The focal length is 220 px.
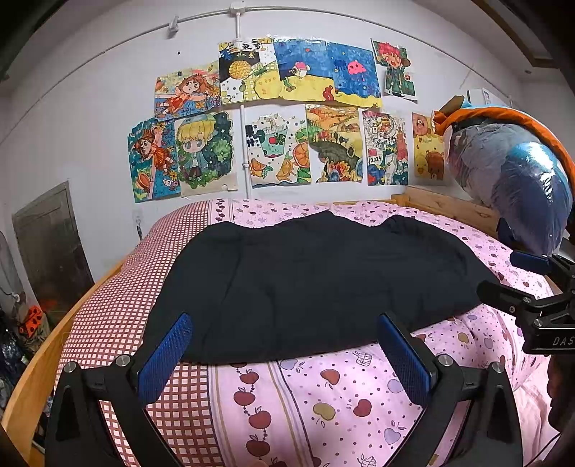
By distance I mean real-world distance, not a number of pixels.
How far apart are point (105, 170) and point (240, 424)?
3.698 ft

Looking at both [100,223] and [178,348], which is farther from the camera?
[100,223]

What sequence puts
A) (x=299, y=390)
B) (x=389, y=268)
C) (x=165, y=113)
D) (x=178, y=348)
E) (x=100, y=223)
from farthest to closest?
(x=100, y=223) → (x=165, y=113) → (x=389, y=268) → (x=299, y=390) → (x=178, y=348)

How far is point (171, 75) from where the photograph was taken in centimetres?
64.4

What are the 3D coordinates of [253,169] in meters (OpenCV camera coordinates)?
(-0.128, -0.331, 0.865)

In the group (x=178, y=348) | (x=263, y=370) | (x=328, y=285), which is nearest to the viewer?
(x=178, y=348)

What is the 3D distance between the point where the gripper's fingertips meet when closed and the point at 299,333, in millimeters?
71

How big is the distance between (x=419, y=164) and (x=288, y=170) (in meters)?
0.718

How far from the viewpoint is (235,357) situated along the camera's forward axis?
0.583 ft

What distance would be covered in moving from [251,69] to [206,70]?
0.191 metres

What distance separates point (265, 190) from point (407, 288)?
0.777m

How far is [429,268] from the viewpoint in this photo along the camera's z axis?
0.252 m

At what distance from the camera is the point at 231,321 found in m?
0.185

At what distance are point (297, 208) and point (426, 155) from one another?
0.842 meters

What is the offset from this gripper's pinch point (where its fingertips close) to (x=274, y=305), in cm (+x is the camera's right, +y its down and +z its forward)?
(-0.9, 1.6, 6.8)

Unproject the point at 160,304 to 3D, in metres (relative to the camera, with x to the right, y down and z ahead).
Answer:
(-0.119, 0.052, 0.184)

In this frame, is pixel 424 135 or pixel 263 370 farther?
pixel 424 135

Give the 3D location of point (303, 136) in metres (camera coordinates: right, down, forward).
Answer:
(0.079, -0.477, 0.844)

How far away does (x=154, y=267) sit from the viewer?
358mm

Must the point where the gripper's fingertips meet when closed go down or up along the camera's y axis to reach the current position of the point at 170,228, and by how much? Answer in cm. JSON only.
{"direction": "up", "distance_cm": 8.9}

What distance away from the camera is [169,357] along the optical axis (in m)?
0.079

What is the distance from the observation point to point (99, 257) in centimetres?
87.1

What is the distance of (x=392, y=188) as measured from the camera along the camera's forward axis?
0.979 meters

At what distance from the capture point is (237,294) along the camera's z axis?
20.4cm

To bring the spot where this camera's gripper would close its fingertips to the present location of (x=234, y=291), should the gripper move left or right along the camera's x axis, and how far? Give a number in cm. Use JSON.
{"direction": "left", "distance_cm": 4.8}

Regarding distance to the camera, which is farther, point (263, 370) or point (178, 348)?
point (263, 370)

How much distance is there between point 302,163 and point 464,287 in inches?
31.35
